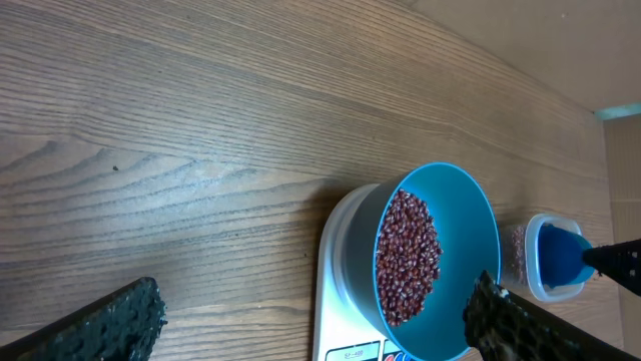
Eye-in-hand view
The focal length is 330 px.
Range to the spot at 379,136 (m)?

0.390

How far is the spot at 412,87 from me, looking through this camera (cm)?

43.2

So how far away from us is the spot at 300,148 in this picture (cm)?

32.8

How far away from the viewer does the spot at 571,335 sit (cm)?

6.3

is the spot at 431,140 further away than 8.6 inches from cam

Yep.

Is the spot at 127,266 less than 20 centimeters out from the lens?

Nope.

